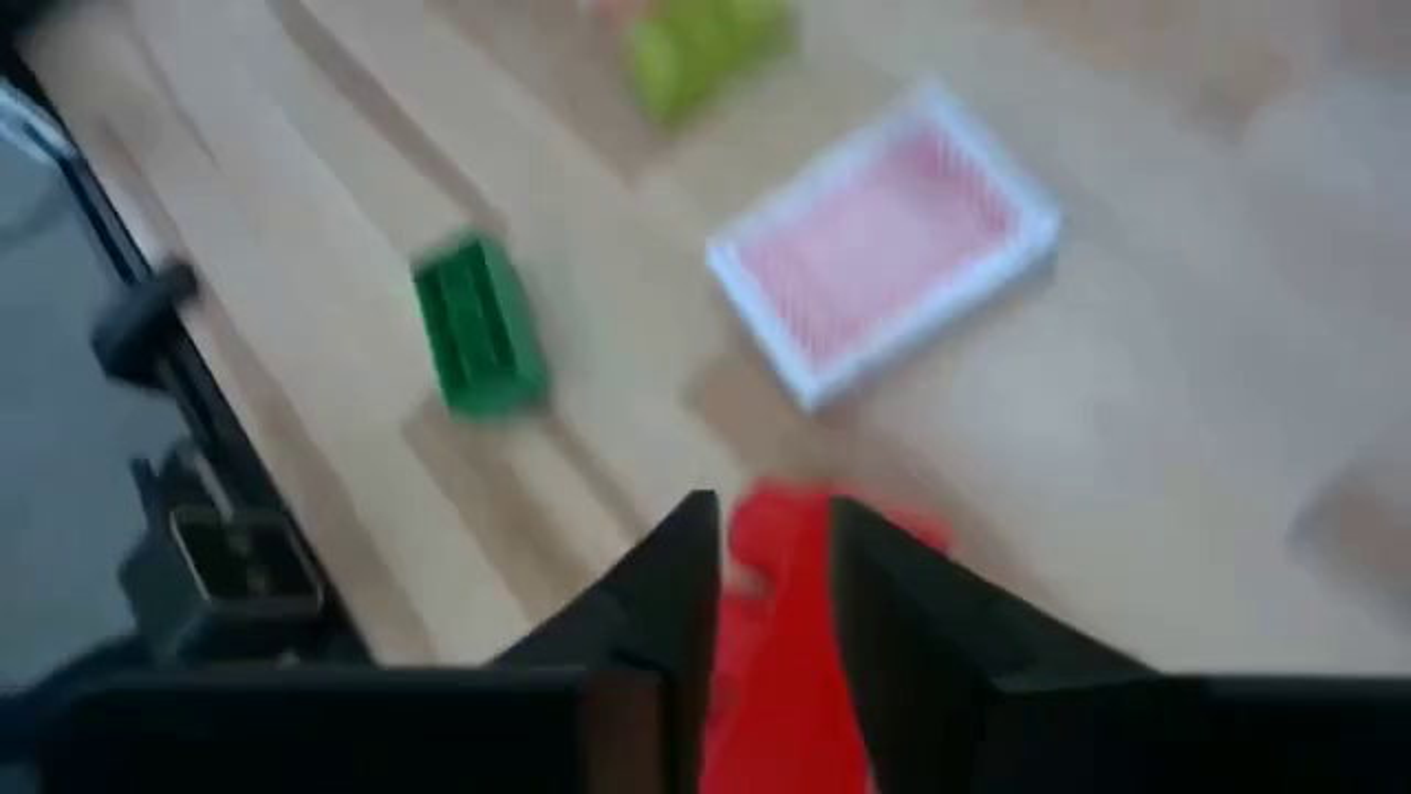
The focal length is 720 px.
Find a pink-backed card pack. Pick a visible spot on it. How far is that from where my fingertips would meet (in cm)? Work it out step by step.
Where the fingertips would meet: pixel (776, 521), depth ≈ 10.9 cm
Pink-backed card pack: pixel (913, 221), depth ≈ 21.9 cm
Forward = object depth − fingertip depth = 21.9 − 10.9 = 11.0 cm
Right of the fingertips ≈ 5.3 cm
Down from the fingertips ≈ -7.3 cm
Distance = √(forward² + right² + down²) = √(11.0² + 5.3² + (-7.3)²) = 14.2 cm
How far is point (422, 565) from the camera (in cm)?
25.7
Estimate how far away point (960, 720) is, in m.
0.062
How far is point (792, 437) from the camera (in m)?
0.231
